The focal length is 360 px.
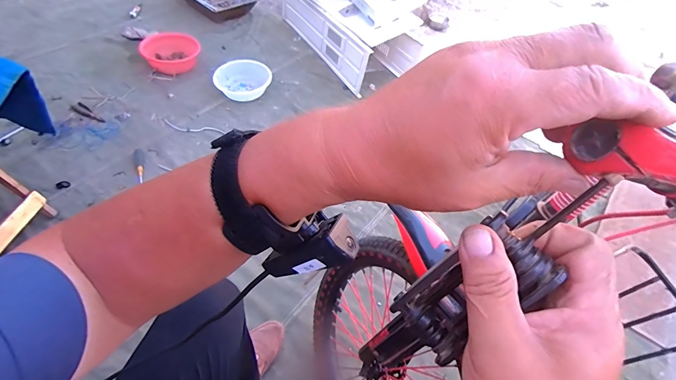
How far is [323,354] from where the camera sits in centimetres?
89.3

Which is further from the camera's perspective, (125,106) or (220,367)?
(125,106)

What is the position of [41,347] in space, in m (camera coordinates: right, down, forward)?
(-0.177, 0.094, 0.210)

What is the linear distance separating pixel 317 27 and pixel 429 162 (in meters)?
1.91

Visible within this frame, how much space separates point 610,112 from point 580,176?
42 millimetres

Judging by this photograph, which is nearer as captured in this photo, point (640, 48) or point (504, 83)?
point (504, 83)

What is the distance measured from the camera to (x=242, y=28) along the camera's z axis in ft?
6.49

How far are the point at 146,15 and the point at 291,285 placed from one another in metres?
1.91

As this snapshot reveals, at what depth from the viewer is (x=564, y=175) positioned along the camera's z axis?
0.609 ft

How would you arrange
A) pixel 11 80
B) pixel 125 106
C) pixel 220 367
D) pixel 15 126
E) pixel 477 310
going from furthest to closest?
pixel 125 106
pixel 15 126
pixel 11 80
pixel 220 367
pixel 477 310

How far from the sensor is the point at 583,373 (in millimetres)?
157

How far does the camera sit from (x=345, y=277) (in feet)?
2.74

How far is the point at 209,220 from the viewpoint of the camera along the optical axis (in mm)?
223

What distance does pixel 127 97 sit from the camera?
1642mm

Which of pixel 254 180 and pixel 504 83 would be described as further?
pixel 254 180

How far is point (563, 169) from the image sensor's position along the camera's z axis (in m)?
0.18

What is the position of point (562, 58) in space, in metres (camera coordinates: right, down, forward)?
(0.097, -0.057, 0.159)

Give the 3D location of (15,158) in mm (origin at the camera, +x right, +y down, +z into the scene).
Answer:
(-1243, -122, 1364)

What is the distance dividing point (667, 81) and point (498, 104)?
0.74 metres

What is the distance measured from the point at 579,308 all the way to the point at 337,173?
0.13m

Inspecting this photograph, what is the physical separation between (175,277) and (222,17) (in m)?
2.15

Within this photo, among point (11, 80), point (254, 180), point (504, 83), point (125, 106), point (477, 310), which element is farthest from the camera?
point (125, 106)

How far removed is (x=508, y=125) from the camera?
15.6 centimetres
